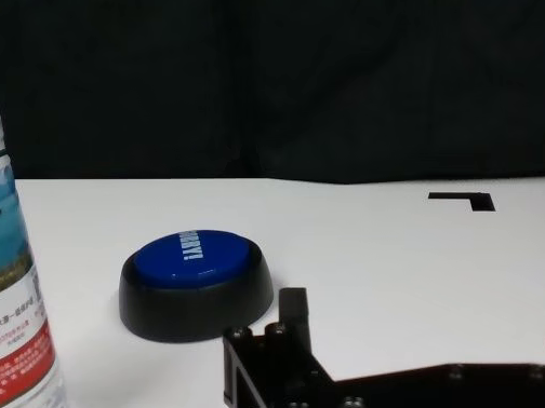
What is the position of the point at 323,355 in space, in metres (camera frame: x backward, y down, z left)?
(-0.322, 0.075, -0.025)

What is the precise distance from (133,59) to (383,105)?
22.3cm

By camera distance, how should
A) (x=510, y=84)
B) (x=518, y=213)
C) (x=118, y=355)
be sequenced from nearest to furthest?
(x=118, y=355) < (x=518, y=213) < (x=510, y=84)

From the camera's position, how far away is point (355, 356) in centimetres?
31.8

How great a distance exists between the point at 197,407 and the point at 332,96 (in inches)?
12.91

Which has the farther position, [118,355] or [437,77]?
[437,77]

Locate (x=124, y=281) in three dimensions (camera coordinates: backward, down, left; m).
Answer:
(-0.357, 0.042, 0.080)

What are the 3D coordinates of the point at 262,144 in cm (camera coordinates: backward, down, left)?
(-59.8, -5.5, 0.9)

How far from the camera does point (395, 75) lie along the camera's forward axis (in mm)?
528

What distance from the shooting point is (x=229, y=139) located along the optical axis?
61.4cm

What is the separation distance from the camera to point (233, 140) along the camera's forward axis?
2.018ft

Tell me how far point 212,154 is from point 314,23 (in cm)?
16.1

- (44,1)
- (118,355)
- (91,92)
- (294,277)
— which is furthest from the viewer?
(91,92)

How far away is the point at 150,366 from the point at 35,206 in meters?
0.30

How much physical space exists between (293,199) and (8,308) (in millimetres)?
331

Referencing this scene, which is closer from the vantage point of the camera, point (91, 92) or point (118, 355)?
point (118, 355)

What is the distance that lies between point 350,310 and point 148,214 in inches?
9.15

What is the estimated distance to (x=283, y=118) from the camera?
0.58 meters

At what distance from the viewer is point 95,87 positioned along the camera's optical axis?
595 mm

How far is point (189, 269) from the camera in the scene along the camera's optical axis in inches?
13.49

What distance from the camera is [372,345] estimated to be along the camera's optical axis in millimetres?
326

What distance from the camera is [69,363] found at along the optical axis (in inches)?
13.14

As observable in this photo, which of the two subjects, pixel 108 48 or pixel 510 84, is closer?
pixel 510 84
